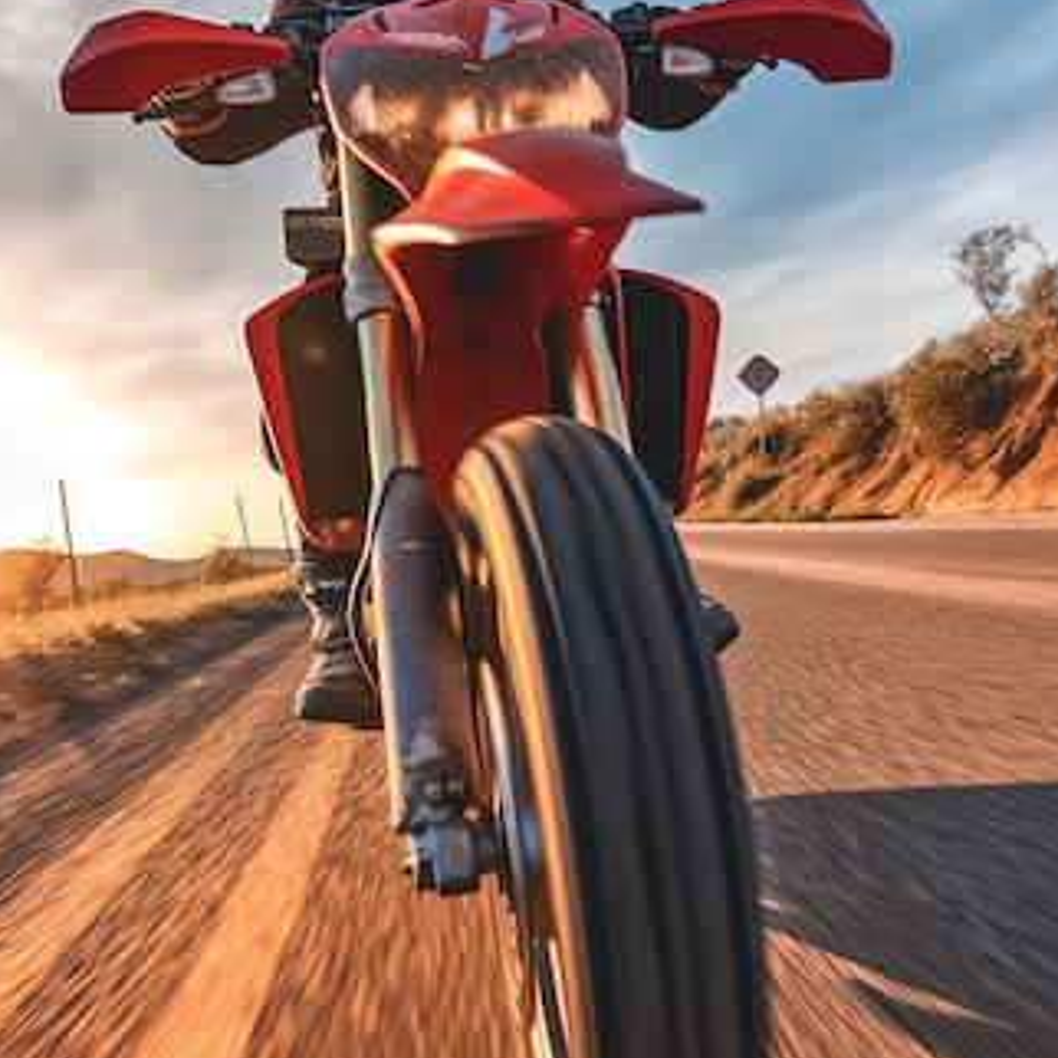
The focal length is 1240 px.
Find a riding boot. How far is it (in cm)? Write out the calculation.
Pixel: (333, 645)
Edges: (320, 547), (343, 721)
Apparent size = sqrt((343 - 320)^2 + (721 - 547)^2) = 176 px
True size ≈ 23.7 cm
Depth = focal length * true size / apparent size = 1240 * 23.7 / 176 = 167.0 cm
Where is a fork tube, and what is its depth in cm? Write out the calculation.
Pixel: (376, 323)
Edges: (349, 149), (386, 481)
Apparent size = sqrt((386 - 349)^2 + (481 - 149)^2) = 334 px
True size ≈ 35.3 cm
Depth = focal length * true size / apparent size = 1240 * 35.3 / 334 = 131.1 cm
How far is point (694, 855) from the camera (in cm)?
81.8
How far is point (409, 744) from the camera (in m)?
1.098
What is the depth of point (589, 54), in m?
1.195
